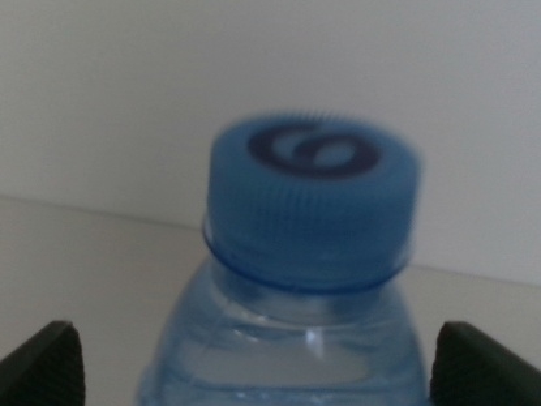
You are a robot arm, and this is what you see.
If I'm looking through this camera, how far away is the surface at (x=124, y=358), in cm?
24.5
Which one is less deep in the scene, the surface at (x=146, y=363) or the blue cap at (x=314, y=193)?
surface at (x=146, y=363)
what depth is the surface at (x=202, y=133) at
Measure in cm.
30.9
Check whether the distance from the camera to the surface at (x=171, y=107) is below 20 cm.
no
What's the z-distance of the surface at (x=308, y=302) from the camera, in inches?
11.4
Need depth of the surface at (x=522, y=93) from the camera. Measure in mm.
274
